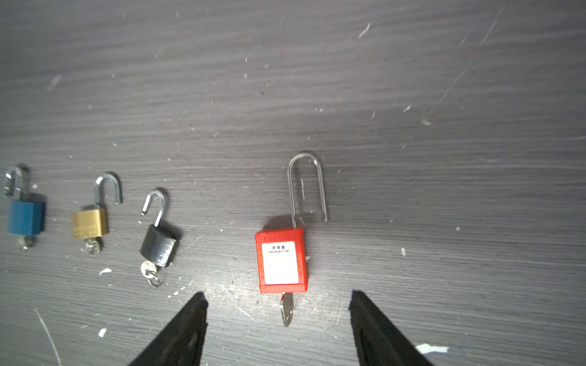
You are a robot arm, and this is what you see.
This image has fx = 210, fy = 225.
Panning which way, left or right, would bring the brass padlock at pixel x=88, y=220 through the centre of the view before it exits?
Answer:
left
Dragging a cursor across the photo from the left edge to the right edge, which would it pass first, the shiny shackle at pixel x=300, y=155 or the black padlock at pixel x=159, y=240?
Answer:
the black padlock
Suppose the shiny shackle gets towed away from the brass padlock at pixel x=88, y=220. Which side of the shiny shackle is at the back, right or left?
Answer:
left
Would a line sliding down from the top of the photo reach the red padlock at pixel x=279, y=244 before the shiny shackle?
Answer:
no
